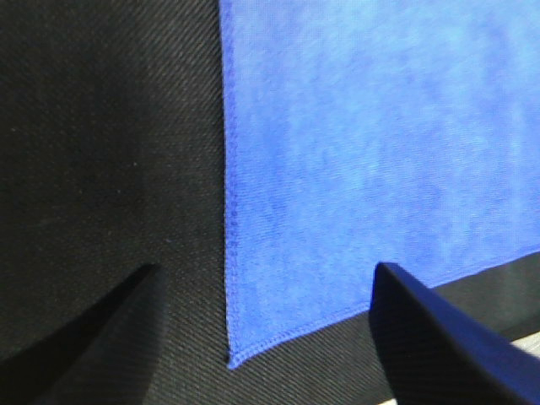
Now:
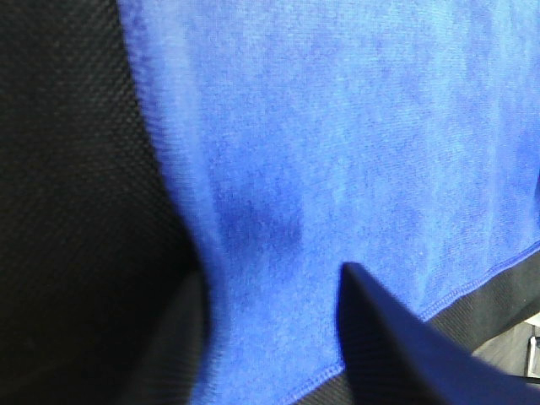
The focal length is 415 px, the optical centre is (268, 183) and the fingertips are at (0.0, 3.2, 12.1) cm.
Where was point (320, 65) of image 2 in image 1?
[357, 73]
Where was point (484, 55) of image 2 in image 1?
[503, 65]
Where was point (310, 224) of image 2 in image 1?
[348, 188]
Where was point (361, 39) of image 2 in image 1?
[389, 55]
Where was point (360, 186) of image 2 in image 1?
[390, 164]
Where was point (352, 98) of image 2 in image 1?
[382, 97]
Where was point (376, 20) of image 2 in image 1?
[401, 41]
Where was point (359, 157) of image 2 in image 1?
[389, 142]
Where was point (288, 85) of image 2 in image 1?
[332, 87]
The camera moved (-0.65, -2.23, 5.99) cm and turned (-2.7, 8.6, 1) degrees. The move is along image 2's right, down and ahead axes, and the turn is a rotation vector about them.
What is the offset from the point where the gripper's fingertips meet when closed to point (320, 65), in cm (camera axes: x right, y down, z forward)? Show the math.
Same point in image 1: (357, 73)
Lens distortion: small
With the camera's turn undone = (357, 73) rotated by (2.7, -8.6, -1) degrees = (292, 53)
Shift in x = 292 - 320 = -28 px
Pixels from centre = 292 - 268 = 24 px
Depth = (focal length · move right - pixels from centre · move ahead) / shift = (415 · (-0.65) - 24 · 5.99) / (-28) = (-269.75 - 143.76) / (-28) = -413.51 / (-28) = 14.8 cm
Right of the camera = (x - centre x) · depth / focal length = (320 - 268) · 14.8 / 415 = 1.9 cm
Down from the camera = (y - centre y) · depth / focal length = (65 - 183) · 14.8 / 415 = -4.2 cm
Offset = (right, down, depth) - fingertips = (1.9, -4.2, 14.8) - (0.0, 3.2, 12.1) = (1.9, -7.4, 2.7) cm
Between the fingers? no
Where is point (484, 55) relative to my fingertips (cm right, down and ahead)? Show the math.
Same point in image 1: (503, 65)
Lens distortion: small
With the camera's turn undone = (503, 65) rotated by (2.7, -8.6, -1) degrees = (427, 49)
Shift in x = 427 - 484 = -57 px
Pixels from centre = 427 - 268 = 159 px
Depth = (focal length · move right - pixels from centre · move ahead) / shift = (415 · (-0.65) - 159 · 5.99) / (-57) = (-269.75 - 952.41) / (-57) = -1222.16 / (-57) = 21.4 cm
Right of the camera = (x - centre x) · depth / focal length = (484 - 268) · 21.4 / 415 = 11.1 cm
Down from the camera = (y - centre y) · depth / focal length = (55 - 183) · 21.4 / 415 = -6.6 cm
Offset = (right, down, depth) - fingertips = (11.1, -6.6, 21.4) - (0.0, 3.2, 12.1) = (11.1, -9.8, 9.3) cm
Between the fingers? no
